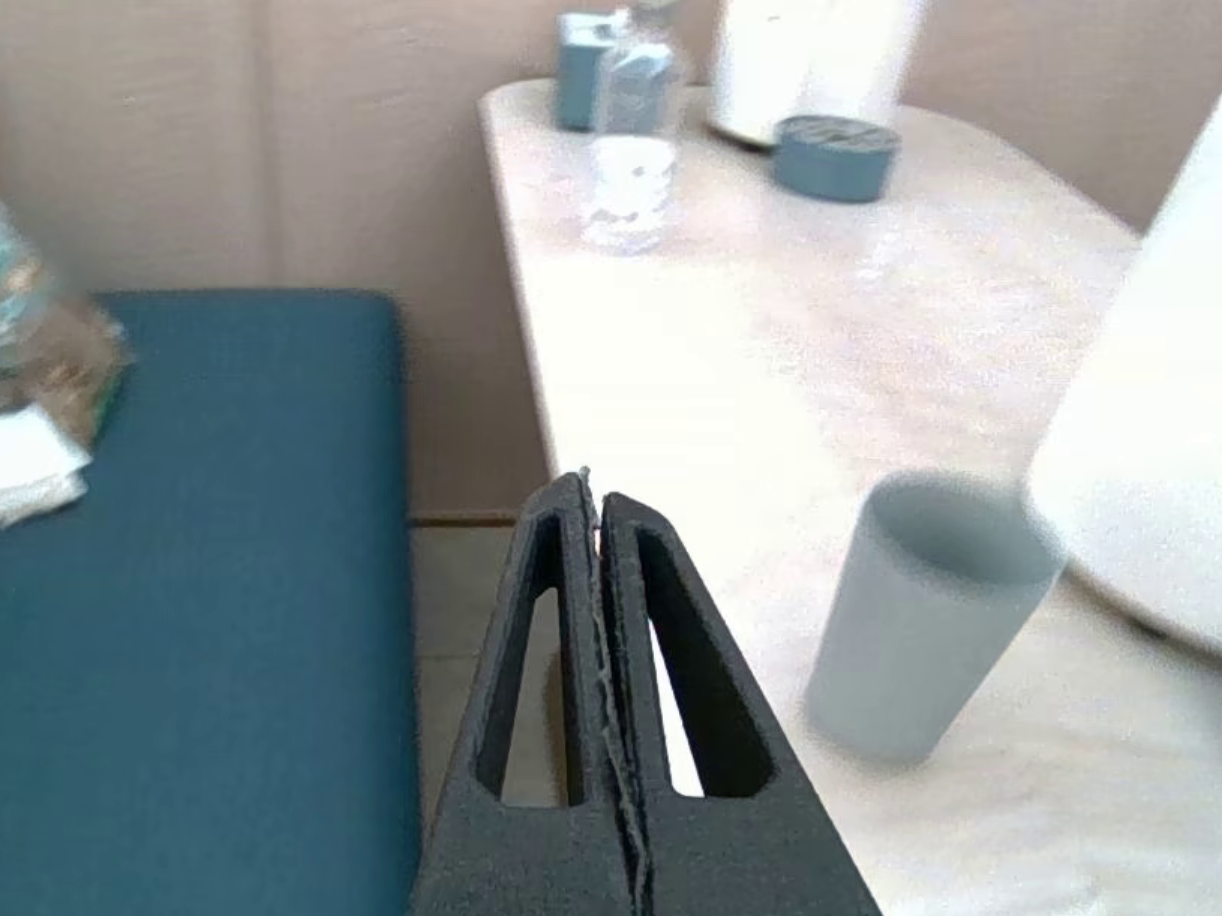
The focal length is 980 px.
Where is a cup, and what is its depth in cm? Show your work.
Pixel: (918, 661)
Endpoints: (820, 732), (999, 487)
Apparent size = √((999 − 820)² + (732 − 487)²) = 303 px
Physical size ≈ 13.1 cm
Depth = focal length × physical size / apparent size = 980 × 13.1 / 303 = 42.4 cm
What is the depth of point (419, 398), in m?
1.68
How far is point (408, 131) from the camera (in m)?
1.38
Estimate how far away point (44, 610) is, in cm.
92.3
